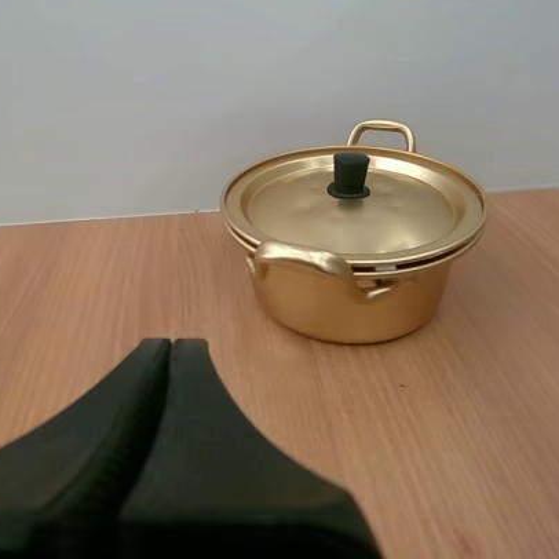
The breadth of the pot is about 16.4 cm.
